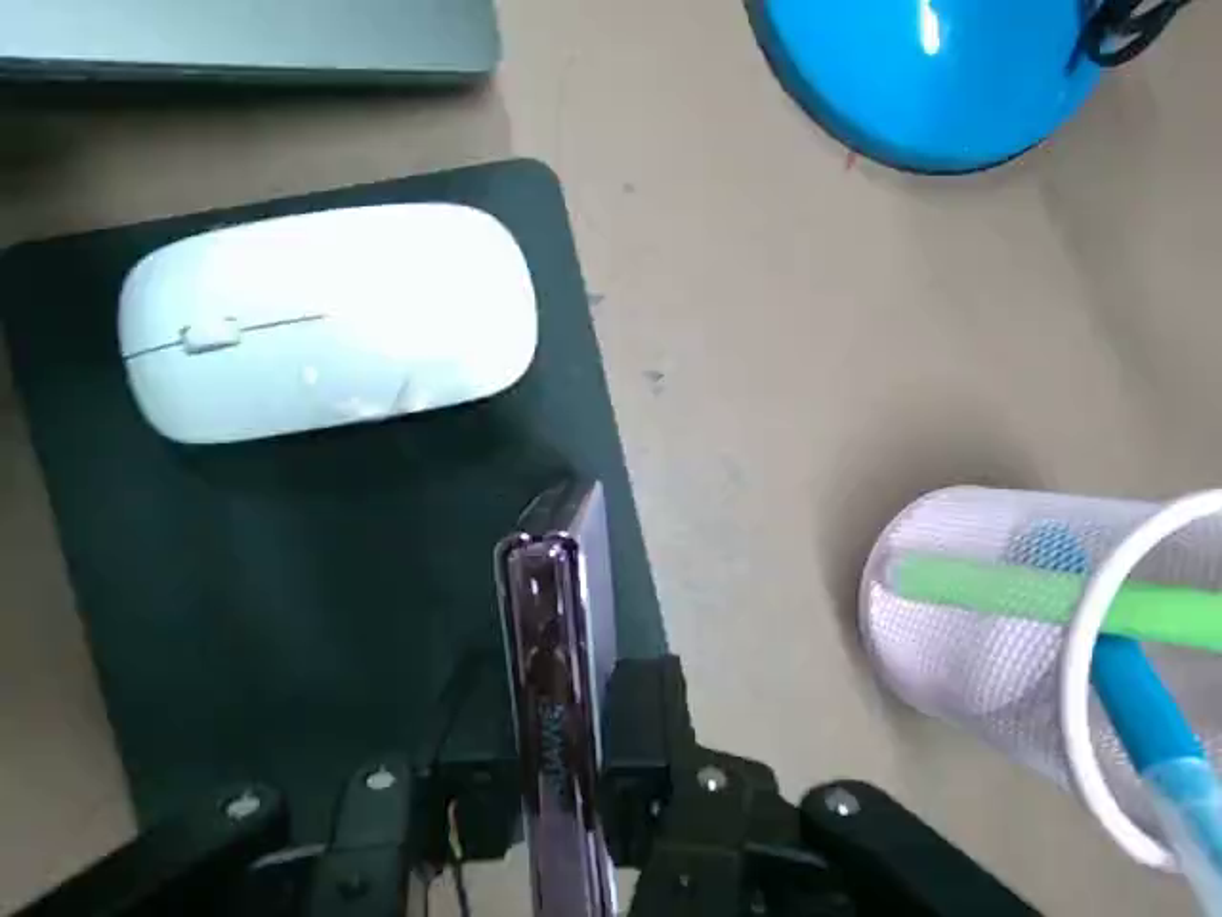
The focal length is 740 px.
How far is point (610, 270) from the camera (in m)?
0.237
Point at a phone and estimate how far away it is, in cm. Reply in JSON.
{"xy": [554, 564], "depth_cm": 11.5}
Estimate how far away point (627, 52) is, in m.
0.237
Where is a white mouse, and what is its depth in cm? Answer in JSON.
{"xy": [358, 314], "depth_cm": 19.7}
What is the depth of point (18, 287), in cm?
20.5
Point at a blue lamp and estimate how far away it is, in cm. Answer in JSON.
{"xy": [944, 86], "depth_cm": 24.6}
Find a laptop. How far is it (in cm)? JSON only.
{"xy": [375, 42], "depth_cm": 18.9}
